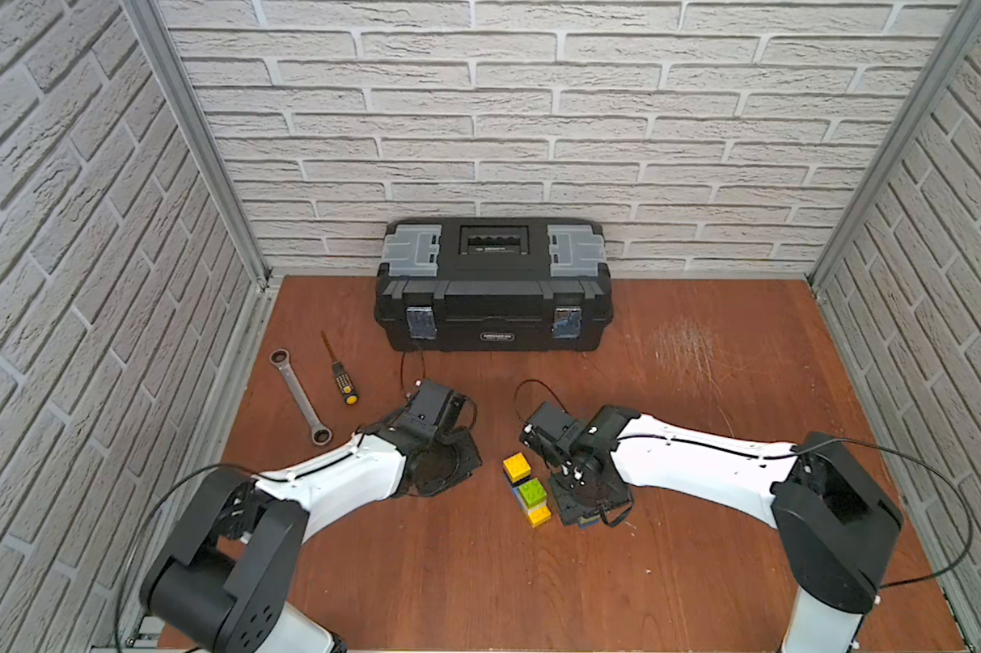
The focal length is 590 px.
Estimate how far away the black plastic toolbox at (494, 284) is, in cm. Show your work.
Edges: (494, 217), (494, 351)
Actual size: about 24.3 cm
Size in the image = 351 - 217 = 134 px
Distance from the camera = focal length * actual size / size in the image = 590 * 24.3 / 134 = 107.0 cm
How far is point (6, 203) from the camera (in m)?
0.629
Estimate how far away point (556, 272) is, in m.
0.988
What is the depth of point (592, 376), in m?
1.073
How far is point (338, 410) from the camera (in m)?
1.019
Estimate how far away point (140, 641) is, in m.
0.812
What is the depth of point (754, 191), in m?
1.116
